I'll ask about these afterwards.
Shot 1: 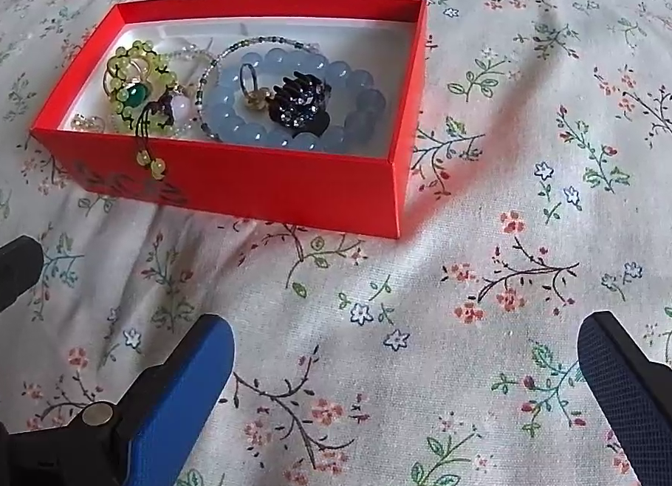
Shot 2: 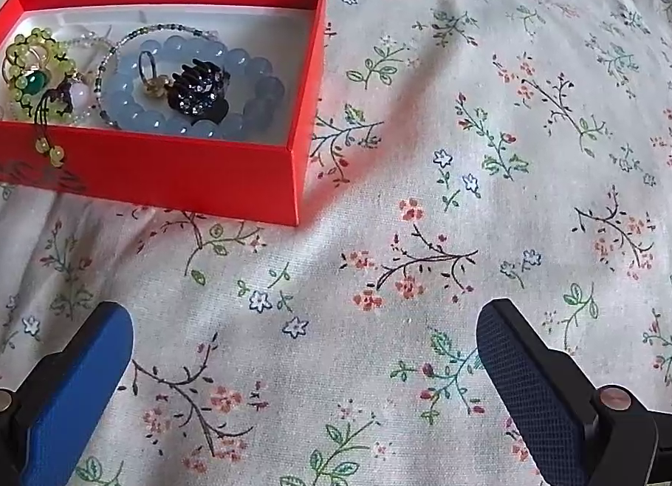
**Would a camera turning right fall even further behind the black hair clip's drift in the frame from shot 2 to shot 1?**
no

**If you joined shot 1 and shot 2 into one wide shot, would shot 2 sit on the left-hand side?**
no

